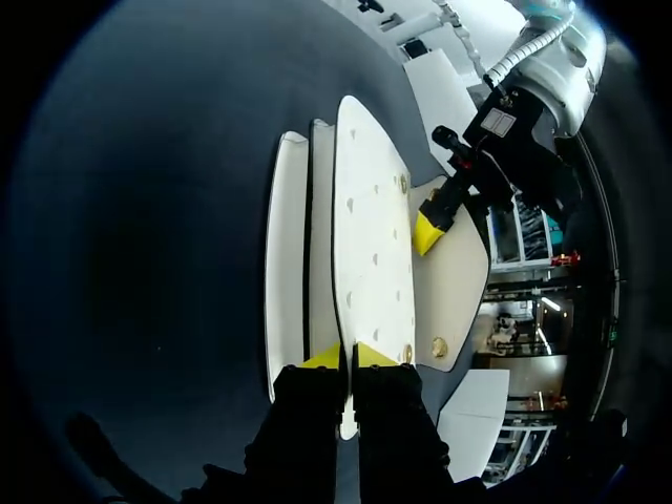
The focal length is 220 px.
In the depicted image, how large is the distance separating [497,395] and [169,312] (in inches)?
24.23

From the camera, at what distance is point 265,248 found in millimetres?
137

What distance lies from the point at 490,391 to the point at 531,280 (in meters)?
2.08

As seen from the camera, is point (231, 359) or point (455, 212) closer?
point (231, 359)

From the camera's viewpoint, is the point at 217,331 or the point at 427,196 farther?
the point at 427,196

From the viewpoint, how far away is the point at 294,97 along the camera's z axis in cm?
16.1

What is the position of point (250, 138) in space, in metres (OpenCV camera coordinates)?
(-0.068, -0.087, 0.130)

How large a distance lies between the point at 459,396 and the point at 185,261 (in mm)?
579

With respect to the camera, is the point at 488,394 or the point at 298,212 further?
the point at 488,394

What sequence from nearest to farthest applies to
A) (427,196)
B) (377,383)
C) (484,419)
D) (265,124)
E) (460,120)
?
(377,383), (265,124), (427,196), (484,419), (460,120)

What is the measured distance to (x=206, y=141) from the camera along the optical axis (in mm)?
105

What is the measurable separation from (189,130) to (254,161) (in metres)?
0.05

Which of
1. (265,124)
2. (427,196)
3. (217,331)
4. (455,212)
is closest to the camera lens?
(217,331)

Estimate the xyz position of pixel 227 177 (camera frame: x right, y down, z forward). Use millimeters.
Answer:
(-75, -52, 118)

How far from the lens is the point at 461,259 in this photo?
187mm

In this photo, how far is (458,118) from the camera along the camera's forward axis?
0.38m

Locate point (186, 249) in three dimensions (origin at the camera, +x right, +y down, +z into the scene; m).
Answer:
(-0.087, -0.006, 0.098)

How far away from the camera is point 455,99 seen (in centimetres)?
37.6

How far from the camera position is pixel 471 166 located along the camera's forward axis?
0.513 feet

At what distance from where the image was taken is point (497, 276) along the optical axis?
2215mm

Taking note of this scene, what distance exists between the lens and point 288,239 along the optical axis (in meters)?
0.14

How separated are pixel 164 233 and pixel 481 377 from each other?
73.4cm

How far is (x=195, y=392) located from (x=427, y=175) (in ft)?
1.49
